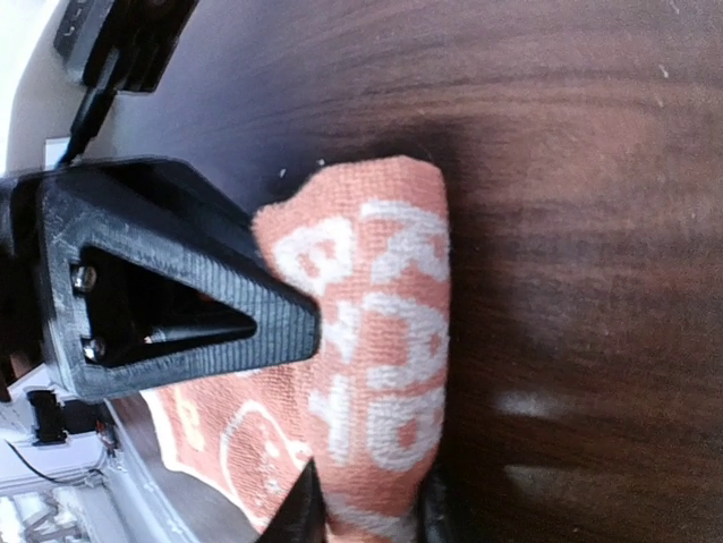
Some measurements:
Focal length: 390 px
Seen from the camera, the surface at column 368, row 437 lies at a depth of 0.070 meters.
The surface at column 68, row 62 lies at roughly 0.073 meters from the camera.
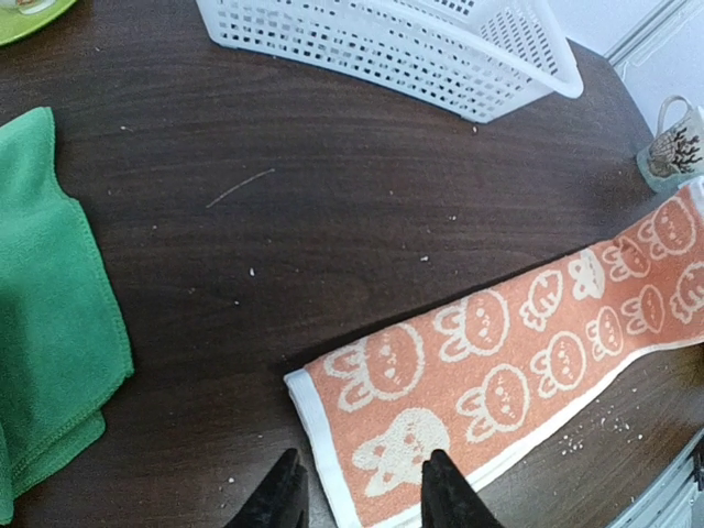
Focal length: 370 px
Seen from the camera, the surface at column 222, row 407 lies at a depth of 0.193 meters.
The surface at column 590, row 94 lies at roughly 0.472 meters from the camera.
